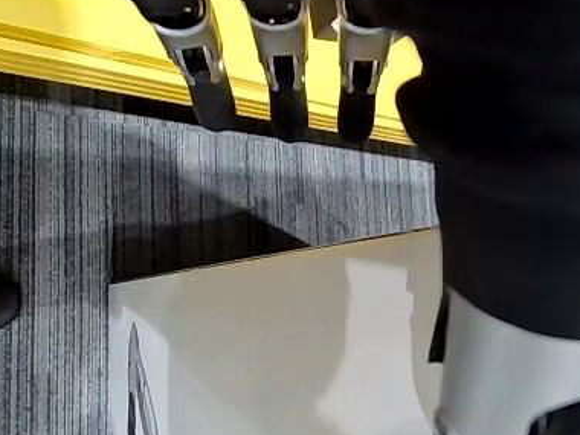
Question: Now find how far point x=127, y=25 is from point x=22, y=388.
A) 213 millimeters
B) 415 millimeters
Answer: B

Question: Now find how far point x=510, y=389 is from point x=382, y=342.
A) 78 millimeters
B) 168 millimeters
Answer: A

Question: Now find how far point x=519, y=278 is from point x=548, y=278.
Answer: 4 millimeters

